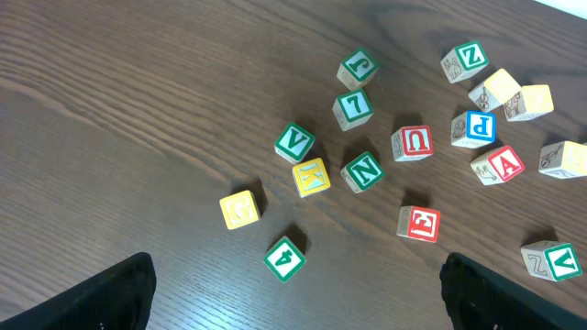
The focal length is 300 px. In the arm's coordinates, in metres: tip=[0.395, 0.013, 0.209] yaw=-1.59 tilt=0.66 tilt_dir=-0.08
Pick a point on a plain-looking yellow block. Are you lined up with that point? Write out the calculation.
Plain-looking yellow block: pixel (237, 204)
Going straight down, the gripper lands at: (284, 240)
Error right in the picture ≈ -0.046 m
Error up in the picture ≈ 0.033 m
Picture right, in the arm's axes = (cos(yaw), sin(yaw)) = (cos(-1.59), sin(-1.59)) = (-0.019, -1.000)
Picture up, in the arm's axes = (-sin(yaw), cos(yaw)) = (1.000, -0.019)
Move = error right * picture right + error up * picture up = -0.046 * (-0.019, -1.000) + 0.033 * (1.000, -0.019) = (0.034, 0.045) m
Goal = tip + move = (0.395, 0.013) + (0.034, 0.045) = (0.429, 0.058) m
Distance to move = sqrt(0.034^2 + 0.045^2) = 0.056 m
Lined up (within 0.02 m)? 0.056 >= 0.02, so no
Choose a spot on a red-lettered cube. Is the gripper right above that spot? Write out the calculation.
Red-lettered cube: pixel (418, 224)
Going straight down, the gripper lands at: (284, 240)
Error right in the picture ≈ 0.127 m
Error up in the picture ≈ 0.016 m
Picture right, in the arm's axes = (cos(yaw), sin(yaw)) = (cos(-1.59), sin(-1.59)) = (-0.019, -1.000)
Picture up, in the arm's axes = (-sin(yaw), cos(yaw)) = (1.000, -0.019)
Move = error right * picture right + error up * picture up = 0.127 * (-0.019, -1.000) + 0.016 * (1.000, -0.019) = (0.014, -0.127) m
Goal = tip + move = (0.395, 0.013) + (0.014, -0.127) = (0.409, -0.114) m
Distance to move = sqrt(0.014^2 + (-0.127)^2) = 0.128 m
Lined up (within 0.02 m)? 0.128 >= 0.02, so no
